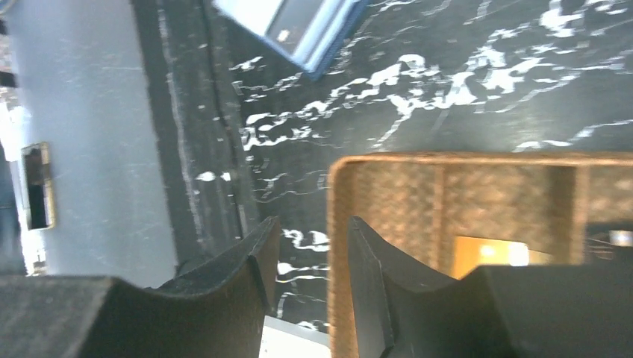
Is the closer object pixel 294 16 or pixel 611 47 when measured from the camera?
pixel 611 47

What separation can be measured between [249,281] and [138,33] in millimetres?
508

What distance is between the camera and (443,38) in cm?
28.1

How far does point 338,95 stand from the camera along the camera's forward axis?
0.330m

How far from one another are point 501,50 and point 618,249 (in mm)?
173

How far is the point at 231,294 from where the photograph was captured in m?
0.068

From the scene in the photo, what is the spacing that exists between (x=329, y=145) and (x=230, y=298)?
0.283 meters

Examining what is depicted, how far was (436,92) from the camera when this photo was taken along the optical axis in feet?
0.943

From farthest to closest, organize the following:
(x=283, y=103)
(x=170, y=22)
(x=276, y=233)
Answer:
1. (x=170, y=22)
2. (x=283, y=103)
3. (x=276, y=233)

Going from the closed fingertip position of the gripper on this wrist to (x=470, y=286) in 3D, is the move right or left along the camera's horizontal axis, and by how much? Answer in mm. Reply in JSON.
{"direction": "right", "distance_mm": 26}

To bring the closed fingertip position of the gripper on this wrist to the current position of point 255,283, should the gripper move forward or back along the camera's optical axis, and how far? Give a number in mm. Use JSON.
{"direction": "back", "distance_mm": 58}

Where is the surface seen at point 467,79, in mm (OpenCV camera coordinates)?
(129, -88, 275)

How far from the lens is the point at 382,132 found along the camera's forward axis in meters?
0.312

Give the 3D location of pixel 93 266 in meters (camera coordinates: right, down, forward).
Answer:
(-0.391, 0.148, 0.561)

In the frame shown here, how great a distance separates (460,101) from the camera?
279mm

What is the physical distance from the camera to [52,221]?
601mm

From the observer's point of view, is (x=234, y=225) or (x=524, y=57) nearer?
(x=524, y=57)

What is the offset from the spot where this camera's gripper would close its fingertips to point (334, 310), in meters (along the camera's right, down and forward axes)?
(0.024, 0.097, 0.139)

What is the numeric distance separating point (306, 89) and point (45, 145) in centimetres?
56.8

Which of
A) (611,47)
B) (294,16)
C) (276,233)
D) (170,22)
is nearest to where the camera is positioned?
(276,233)

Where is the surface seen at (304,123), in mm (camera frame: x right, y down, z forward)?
(-13, -64, 350)

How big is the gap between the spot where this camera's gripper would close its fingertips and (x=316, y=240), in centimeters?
21.1

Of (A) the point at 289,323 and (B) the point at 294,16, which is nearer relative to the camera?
(B) the point at 294,16

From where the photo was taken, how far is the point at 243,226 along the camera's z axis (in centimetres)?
40.5

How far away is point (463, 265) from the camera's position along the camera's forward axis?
0.281 metres

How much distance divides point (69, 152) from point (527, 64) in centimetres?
69.0

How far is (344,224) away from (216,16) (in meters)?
0.305
